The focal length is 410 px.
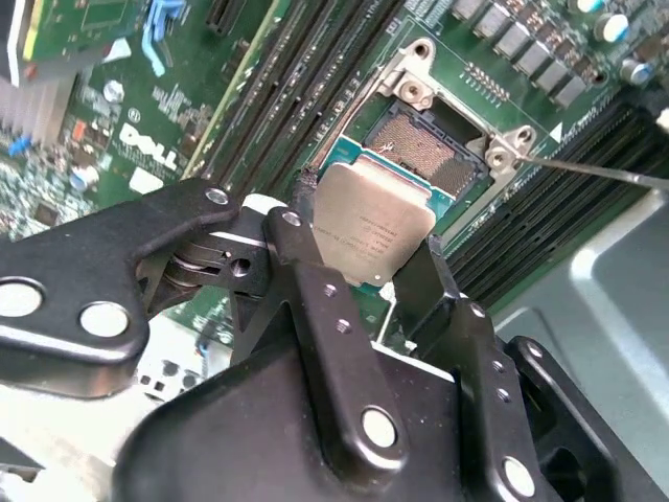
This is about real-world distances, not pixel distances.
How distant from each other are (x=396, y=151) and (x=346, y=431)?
0.135 meters

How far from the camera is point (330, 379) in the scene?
0.065 m

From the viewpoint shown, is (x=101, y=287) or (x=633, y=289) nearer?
(x=101, y=287)

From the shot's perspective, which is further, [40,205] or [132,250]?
[40,205]

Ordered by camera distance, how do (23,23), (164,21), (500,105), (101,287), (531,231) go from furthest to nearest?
(531,231) → (500,105) → (164,21) → (23,23) → (101,287)

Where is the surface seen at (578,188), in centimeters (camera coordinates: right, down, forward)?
(10.8, -2.6, 18.1)

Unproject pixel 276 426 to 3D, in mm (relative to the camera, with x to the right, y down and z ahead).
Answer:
(-8, 26, 61)

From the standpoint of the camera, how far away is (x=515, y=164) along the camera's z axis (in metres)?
0.174

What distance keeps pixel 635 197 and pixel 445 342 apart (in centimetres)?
13.7

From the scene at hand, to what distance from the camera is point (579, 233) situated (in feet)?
0.638

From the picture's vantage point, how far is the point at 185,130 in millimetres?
176

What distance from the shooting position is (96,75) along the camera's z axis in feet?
0.540

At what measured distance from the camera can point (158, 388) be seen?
27.9cm

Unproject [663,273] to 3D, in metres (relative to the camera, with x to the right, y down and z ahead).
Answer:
(0.133, 0.010, 0.165)

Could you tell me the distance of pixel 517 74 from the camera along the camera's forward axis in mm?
158

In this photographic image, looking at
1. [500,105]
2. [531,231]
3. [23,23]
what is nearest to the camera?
[23,23]

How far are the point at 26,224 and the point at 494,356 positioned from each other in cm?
22.4

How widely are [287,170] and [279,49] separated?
0.049 m

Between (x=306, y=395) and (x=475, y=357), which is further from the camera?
(x=475, y=357)

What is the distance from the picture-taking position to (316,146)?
17.6cm

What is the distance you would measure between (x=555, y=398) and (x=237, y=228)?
0.089m

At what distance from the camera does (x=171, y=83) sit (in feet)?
0.542

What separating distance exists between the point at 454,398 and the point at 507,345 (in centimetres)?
3.9
